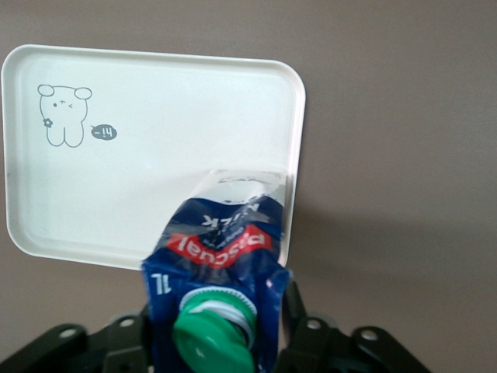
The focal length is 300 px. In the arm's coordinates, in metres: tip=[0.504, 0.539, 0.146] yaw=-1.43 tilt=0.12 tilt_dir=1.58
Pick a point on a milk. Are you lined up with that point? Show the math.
Milk: at (218, 249)
Going straight down, the gripper lands at: (230, 297)
Error right in the picture ≈ 0.000 m
Error up in the picture ≈ 0.034 m
Picture right, in the arm's axes = (cos(yaw), sin(yaw)) = (cos(-1.43), sin(-1.43)) = (0.140, -0.990)
Picture up, in the arm's axes = (-sin(yaw), cos(yaw)) = (0.990, 0.140)
Move = error right × picture right + error up × picture up = 0.000 × (0.140, -0.990) + 0.034 × (0.990, 0.140) = (0.034, 0.005) m
Target = tip + move = (0.504, 0.539) + (0.034, 0.005) = (0.538, 0.544) m
Distance to move = √(0.034² + 0.005²) = 0.034 m
Lined up (within 0.02 m)? 0.034 ≥ 0.02, so no
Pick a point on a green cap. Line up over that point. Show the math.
Green cap: at (213, 339)
Going straight down, the gripper lands at: (230, 297)
Error right in the picture ≈ 0.004 m
Error up in the picture ≈ 0.011 m (measured in the arm's xy plane; from this camera angle, the point appears below the landing spot)
Picture right, in the arm's axes = (cos(yaw), sin(yaw)) = (cos(-1.43), sin(-1.43)) = (0.140, -0.990)
Picture up, in the arm's axes = (-sin(yaw), cos(yaw)) = (0.990, 0.140)
Move = error right × picture right + error up × picture up = 0.004 × (0.140, -0.990) + 0.011 × (0.990, 0.140) = (0.011, -0.002) m
Target = tip + move = (0.504, 0.539) + (0.011, -0.002) = (0.515, 0.537) m
Distance to move = √(0.011² + (-0.002)²) = 0.011 m
Lined up before moving (within 0.02 m)? 0.011 < 0.02, so yes
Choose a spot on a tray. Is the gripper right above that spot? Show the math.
Tray: at (140, 172)
Going straight down, the gripper lands at: (230, 297)
Error right in the picture ≈ -0.118 m
Error up in the picture ≈ 0.062 m
Picture right, in the arm's axes = (cos(yaw), sin(yaw)) = (cos(-1.43), sin(-1.43)) = (0.140, -0.990)
Picture up, in the arm's axes = (-sin(yaw), cos(yaw)) = (0.990, 0.140)
Move = error right × picture right + error up × picture up = -0.118 × (0.140, -0.990) + 0.062 × (0.990, 0.140) = (0.045, 0.126) m
Target = tip + move = (0.504, 0.539) + (0.045, 0.126) = (0.549, 0.665) m
Distance to move = √(0.045² + 0.126²) = 0.134 m
Lined up (within 0.02 m)? 0.134 ≥ 0.02, so no
